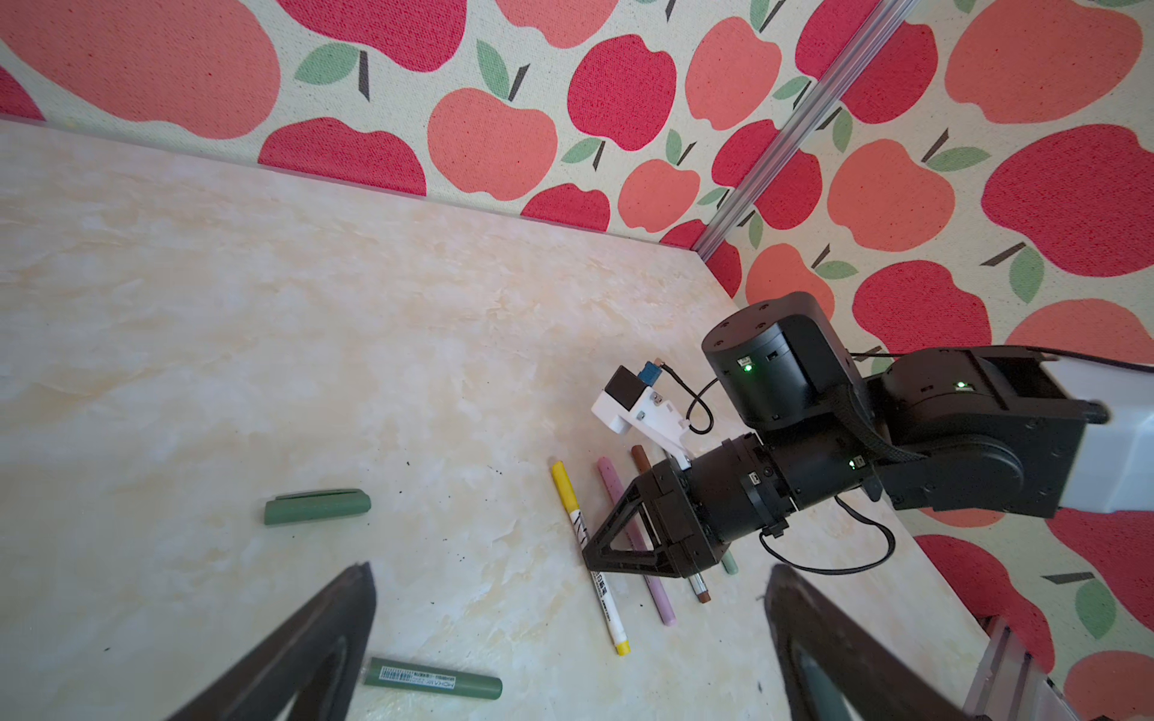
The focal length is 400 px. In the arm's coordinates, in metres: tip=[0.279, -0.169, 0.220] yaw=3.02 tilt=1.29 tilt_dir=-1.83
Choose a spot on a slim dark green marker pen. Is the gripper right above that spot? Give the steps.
Slim dark green marker pen: at (433, 679)
Spot straight below the gripper: (403, 710)
Gap right in the image ≈ 0.011 m
Gap up in the image ≈ 0.012 m
Image right, in the arm's axes = (cos(yaw), sin(yaw)) = (cos(3.02), sin(3.02)) = (-0.993, 0.121)
Image up, in the arm's axes = (-sin(yaw), cos(yaw)) = (-0.121, -0.993)
Move = gap right × image right + gap up × image up = 0.011 × (-0.993, 0.121) + 0.012 × (-0.121, -0.993) = (-0.012, -0.011) m
Goal = tip + move = (0.279, -0.169) + (-0.012, -0.011) = (0.267, -0.180) m
Length of the move = √((-0.012)² + (-0.011)²) = 0.016 m
Lined up (within 0.02 m)? 0.016 < 0.02, so yes
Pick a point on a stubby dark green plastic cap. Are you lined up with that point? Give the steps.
Stubby dark green plastic cap: at (317, 506)
Spot straight below the gripper: (403, 710)
Gap right in the image ≈ -0.080 m
Gap up in the image ≈ 0.090 m
Image right, in the arm's axes = (cos(yaw), sin(yaw)) = (cos(3.02), sin(3.02)) = (-0.993, 0.121)
Image up, in the arm's axes = (-sin(yaw), cos(yaw)) = (-0.121, -0.993)
Move = gap right × image right + gap up × image up = -0.080 × (-0.993, 0.121) + 0.090 × (-0.121, -0.993) = (0.069, -0.099) m
Goal = tip + move = (0.279, -0.169) + (0.069, -0.099) = (0.348, -0.268) m
Length of the move = √(0.069² + (-0.099)²) = 0.121 m
Lined up (within 0.02 m)? 0.121 ≥ 0.02, so no
